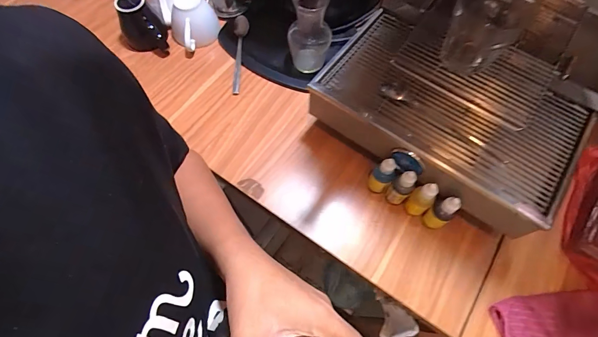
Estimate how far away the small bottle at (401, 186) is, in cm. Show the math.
Endpoints: (414, 171), (389, 203)
Real size ≈ 5.6 cm
Size in the image = √((414 − 389)² + (203 − 171)²) = 41 px
Focal length ≈ 310 px
Depth = focal length × real size / size in the image = 310 × 5.6 / 41 = 42.3 cm
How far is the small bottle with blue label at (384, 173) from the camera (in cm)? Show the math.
Endpoints: (394, 160), (369, 190)
Real size ≈ 5.4 cm
Size in the image = √((394 − 369)² + (190 − 160)²) = 39 px
Depth = focal length × real size / size in the image = 310 × 5.4 / 39 = 42.9 cm
